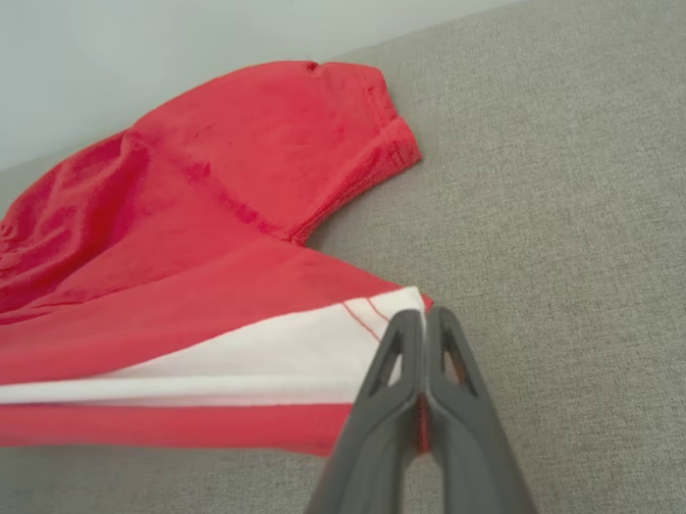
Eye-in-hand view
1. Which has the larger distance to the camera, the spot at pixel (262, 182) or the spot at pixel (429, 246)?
the spot at pixel (262, 182)
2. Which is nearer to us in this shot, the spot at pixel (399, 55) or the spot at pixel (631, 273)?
the spot at pixel (631, 273)
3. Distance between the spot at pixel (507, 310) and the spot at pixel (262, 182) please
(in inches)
7 inches
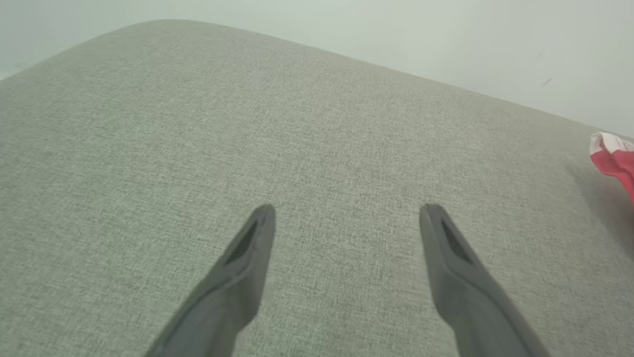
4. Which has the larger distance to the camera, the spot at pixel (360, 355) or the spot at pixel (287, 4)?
the spot at pixel (287, 4)
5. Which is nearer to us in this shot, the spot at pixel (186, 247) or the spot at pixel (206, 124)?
the spot at pixel (186, 247)
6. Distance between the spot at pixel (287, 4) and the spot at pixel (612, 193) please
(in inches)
20 inches
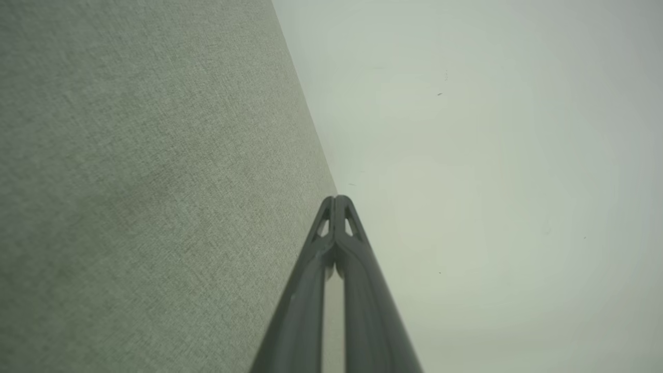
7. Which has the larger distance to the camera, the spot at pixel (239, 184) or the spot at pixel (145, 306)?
the spot at pixel (239, 184)
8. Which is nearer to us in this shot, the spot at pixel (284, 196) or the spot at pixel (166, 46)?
the spot at pixel (166, 46)
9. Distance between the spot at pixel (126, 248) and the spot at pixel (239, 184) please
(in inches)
4 inches
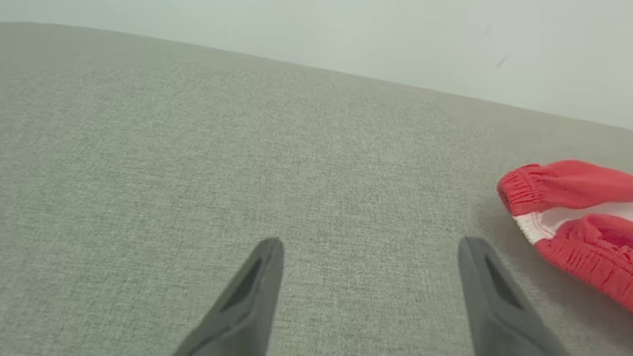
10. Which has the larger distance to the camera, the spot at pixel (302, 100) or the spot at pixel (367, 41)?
the spot at pixel (367, 41)
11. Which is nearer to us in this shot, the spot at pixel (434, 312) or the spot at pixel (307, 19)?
the spot at pixel (434, 312)
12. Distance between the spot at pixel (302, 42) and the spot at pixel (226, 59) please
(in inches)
8 inches
